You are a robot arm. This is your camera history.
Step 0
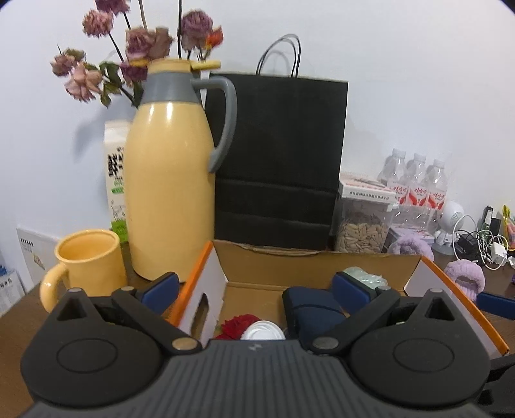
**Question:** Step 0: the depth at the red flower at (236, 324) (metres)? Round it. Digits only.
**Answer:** 0.22

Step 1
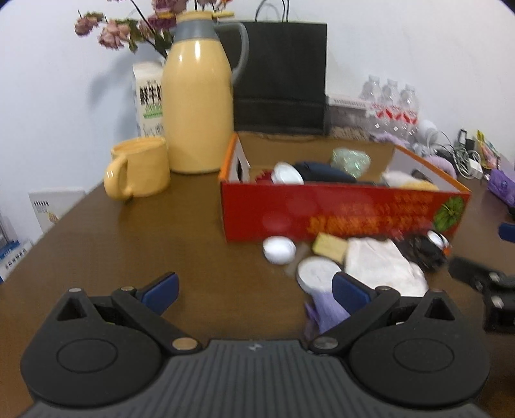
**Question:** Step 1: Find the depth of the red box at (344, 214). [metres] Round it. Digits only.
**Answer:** 0.23

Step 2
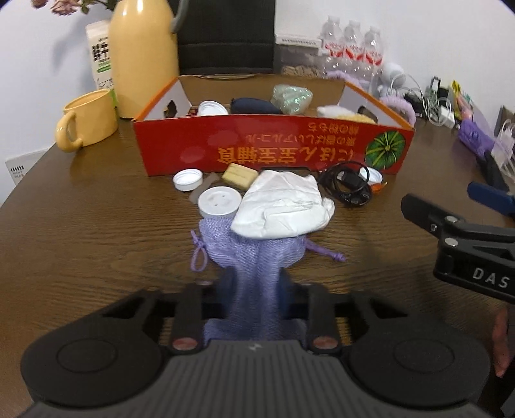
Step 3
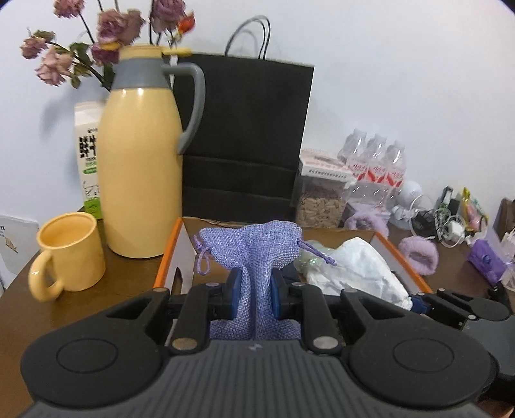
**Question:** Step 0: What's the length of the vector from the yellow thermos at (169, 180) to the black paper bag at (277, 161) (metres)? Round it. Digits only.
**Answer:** 0.20

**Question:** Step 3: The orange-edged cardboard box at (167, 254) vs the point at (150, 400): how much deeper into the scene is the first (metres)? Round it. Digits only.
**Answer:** 0.21

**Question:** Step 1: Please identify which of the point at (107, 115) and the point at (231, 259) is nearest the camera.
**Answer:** point at (231, 259)

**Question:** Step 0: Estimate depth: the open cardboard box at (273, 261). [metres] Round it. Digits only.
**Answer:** 0.32

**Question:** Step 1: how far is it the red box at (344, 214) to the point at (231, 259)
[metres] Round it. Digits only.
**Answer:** 0.12

